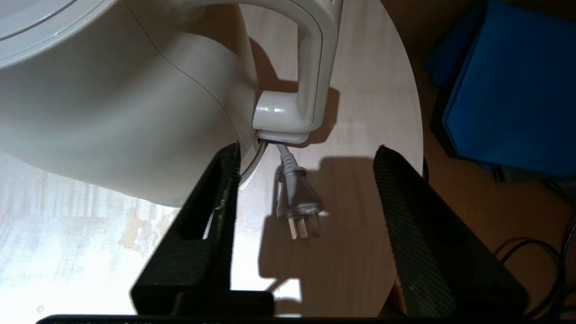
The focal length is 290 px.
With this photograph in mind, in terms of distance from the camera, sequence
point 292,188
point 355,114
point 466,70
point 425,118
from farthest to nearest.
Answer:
point 425,118, point 466,70, point 355,114, point 292,188

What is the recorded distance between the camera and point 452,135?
0.49 m

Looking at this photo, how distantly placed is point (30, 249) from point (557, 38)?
2.346 feet

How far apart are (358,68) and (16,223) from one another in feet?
1.07

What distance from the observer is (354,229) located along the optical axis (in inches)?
9.43

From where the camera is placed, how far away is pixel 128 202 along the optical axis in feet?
0.81

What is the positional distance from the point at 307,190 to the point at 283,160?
0.04 metres

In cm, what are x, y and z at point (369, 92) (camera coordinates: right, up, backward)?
(7.4, 6.3, -26.3)

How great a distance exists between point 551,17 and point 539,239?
36.9cm

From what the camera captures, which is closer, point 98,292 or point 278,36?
point 98,292

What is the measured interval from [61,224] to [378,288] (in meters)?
0.27

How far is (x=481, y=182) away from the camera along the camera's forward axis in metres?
0.54

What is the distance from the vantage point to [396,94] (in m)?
0.26

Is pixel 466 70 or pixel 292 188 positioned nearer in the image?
pixel 292 188

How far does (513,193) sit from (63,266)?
2.197 feet

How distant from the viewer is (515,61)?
447mm

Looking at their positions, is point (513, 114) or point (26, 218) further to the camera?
point (513, 114)

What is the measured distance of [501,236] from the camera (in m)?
0.51

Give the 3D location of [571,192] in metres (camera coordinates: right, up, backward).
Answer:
(0.506, -0.055, -0.510)

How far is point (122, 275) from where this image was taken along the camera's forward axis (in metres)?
0.23

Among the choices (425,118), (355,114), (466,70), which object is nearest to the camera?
(355,114)

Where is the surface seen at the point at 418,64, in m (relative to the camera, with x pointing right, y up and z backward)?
(0.287, 0.214, -0.634)

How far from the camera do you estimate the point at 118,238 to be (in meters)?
0.24
